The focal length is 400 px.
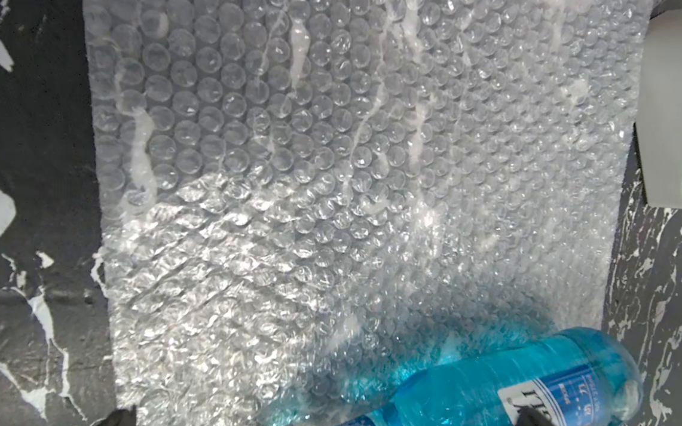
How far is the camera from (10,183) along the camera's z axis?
0.437 ft

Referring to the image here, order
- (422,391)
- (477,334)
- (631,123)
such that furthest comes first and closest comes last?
1. (631,123)
2. (477,334)
3. (422,391)

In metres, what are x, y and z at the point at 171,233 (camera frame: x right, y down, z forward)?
(-0.068, 0.008, 0.158)

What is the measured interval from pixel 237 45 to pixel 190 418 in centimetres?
15.0

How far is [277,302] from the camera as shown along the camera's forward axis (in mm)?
183

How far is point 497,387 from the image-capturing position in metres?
0.204

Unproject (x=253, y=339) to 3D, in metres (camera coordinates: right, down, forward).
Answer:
(-0.040, 0.053, 0.181)

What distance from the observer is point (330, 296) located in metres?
0.193

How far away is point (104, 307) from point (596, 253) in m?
0.284

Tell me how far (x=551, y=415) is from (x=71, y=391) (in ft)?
0.719

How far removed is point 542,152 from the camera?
241 mm

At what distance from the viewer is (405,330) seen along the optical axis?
219 millimetres

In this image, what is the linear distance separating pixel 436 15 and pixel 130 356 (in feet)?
0.645

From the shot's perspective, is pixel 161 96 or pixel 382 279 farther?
pixel 382 279

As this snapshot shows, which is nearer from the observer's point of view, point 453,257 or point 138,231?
point 138,231

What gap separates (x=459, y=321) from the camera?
236mm

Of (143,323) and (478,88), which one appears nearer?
(143,323)

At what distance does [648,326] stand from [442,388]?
230 mm

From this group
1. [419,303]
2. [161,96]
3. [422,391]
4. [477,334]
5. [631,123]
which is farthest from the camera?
[631,123]

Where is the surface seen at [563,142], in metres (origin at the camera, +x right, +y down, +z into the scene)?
(0.134, -0.040, 0.247)

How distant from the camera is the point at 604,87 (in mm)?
252

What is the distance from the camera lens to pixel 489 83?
0.214 metres
